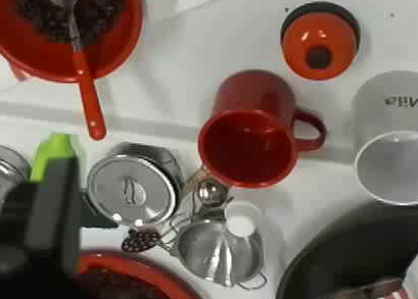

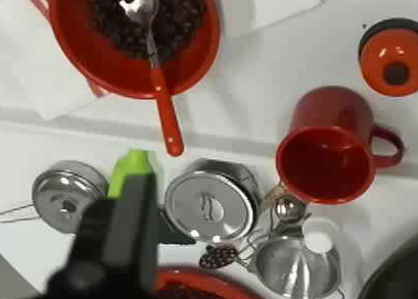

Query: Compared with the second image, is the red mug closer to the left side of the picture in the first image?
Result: Yes
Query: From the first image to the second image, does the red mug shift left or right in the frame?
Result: Right
